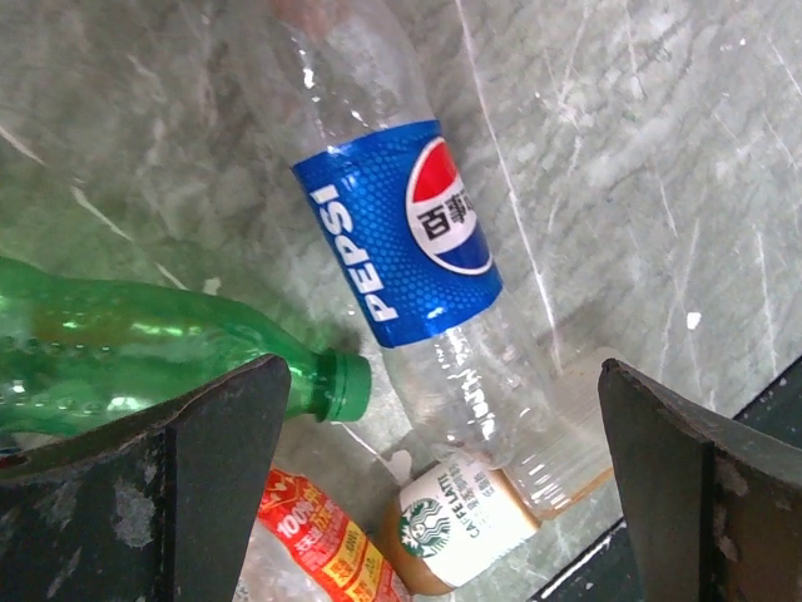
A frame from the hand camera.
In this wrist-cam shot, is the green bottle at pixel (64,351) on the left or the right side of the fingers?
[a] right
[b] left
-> [b] left
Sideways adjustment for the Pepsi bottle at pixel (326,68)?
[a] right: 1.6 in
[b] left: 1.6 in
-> [b] left: 1.6 in
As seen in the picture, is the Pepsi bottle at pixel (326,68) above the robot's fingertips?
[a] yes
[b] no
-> [a] yes
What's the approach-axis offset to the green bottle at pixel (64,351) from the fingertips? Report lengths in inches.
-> 0.7 in.
